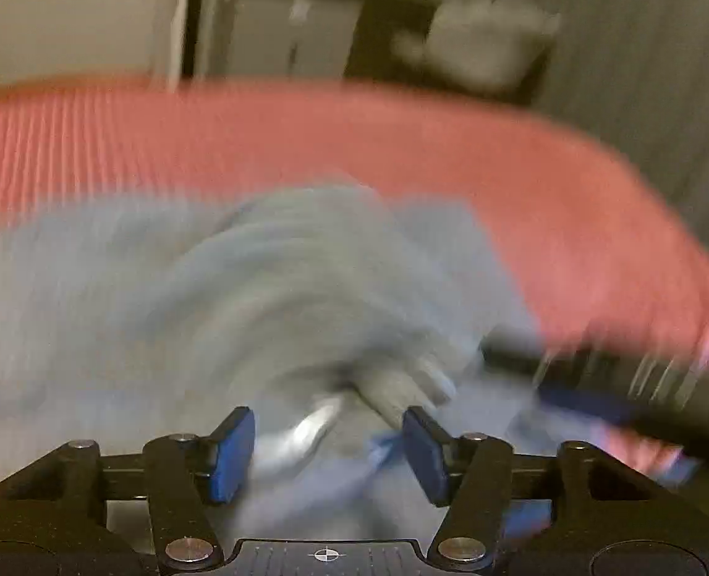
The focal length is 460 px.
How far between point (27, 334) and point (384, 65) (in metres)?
1.527

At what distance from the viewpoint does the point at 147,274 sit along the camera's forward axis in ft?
0.786

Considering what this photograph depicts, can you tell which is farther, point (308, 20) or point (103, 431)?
point (308, 20)

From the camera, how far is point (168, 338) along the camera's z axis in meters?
0.214

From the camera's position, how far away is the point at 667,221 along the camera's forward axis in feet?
2.013

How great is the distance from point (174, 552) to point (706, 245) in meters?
1.481

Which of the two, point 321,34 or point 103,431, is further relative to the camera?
point 321,34

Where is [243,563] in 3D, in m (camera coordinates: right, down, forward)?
(-0.016, 0.039, 0.056)

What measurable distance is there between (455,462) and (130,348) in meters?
0.168

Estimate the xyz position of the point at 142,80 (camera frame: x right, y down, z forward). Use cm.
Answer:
(-80.9, -81.8, 153.6)

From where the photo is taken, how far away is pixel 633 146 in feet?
4.149

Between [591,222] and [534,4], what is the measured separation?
4.567 ft

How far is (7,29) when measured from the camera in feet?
3.635

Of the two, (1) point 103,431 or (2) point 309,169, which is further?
(2) point 309,169

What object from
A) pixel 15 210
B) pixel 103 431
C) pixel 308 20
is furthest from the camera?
pixel 308 20

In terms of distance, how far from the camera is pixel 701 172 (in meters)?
1.050

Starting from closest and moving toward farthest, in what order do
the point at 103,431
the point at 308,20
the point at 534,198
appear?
the point at 103,431 → the point at 534,198 → the point at 308,20

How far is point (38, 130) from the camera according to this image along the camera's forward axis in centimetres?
38.2

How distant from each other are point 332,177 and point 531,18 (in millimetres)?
1182

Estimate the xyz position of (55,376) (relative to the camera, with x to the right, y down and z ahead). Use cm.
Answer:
(-13.4, 3.9, 17.4)

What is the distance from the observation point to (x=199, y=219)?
283mm

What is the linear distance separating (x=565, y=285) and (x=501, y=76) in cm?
119.3

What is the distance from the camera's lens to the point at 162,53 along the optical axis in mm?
1470
